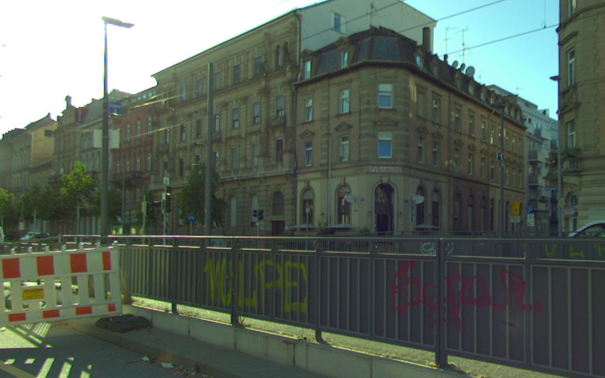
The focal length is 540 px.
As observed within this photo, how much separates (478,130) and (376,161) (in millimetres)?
15764

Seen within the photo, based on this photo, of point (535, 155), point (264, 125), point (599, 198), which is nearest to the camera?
point (599, 198)

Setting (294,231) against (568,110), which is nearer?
(568,110)

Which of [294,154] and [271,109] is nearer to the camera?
[294,154]

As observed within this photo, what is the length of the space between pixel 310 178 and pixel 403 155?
8097 mm

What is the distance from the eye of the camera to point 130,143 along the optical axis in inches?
2707

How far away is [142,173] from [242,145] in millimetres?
20867

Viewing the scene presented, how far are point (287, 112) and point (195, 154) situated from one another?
15689mm

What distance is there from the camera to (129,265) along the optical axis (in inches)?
313

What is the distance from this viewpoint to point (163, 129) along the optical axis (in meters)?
62.6

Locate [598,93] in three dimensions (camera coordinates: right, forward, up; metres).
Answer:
(14.78, 25.89, 4.66)

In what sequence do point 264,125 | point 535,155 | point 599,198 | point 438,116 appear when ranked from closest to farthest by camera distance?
point 599,198, point 438,116, point 264,125, point 535,155

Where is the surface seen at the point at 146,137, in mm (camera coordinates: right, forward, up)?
(-18121, 65792, 5796)

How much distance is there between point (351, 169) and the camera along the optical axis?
38837mm

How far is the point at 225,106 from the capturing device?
52653 mm

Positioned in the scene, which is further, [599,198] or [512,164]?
[512,164]

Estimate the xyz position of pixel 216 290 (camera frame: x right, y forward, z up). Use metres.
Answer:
(-0.99, 6.38, -1.15)

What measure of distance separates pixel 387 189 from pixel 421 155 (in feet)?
13.1

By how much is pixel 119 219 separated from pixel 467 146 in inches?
1527

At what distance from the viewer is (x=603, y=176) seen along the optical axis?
2533 cm

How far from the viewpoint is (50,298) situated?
10.2 metres

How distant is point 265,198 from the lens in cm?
4665

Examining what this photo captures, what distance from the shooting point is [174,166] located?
60.0m
